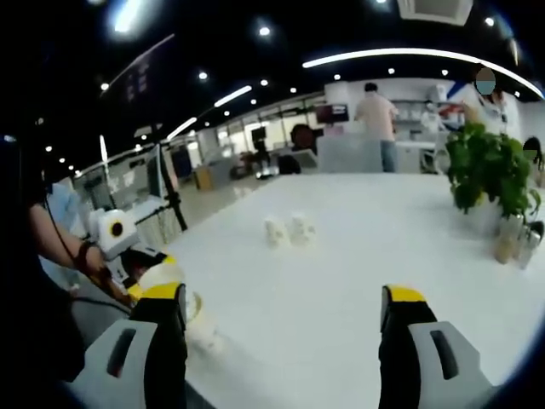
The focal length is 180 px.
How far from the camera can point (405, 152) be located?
218.7 centimetres

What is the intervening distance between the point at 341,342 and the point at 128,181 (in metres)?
6.92

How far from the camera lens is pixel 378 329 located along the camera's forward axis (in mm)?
204

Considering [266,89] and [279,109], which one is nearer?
[266,89]

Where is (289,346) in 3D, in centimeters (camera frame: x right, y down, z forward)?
(1.3, 21.3, 21.7)

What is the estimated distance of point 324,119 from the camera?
2.79 m

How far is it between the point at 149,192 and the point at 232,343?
2.976 feet

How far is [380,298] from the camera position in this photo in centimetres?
25.8

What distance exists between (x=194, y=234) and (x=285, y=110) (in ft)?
19.47

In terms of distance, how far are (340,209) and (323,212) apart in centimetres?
6.5

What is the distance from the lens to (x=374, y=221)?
1.658ft

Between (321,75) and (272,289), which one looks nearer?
(272,289)

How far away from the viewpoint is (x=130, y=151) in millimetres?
4419

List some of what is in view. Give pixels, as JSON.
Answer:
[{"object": "tripod", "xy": [170, 200]}, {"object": "potted green plant", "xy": [485, 175]}]

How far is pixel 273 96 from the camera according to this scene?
5.17m

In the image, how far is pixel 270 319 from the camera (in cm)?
27.4

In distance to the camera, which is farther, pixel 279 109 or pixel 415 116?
pixel 279 109

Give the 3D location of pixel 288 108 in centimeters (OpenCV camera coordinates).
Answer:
(22.2, -333.3, 546.4)
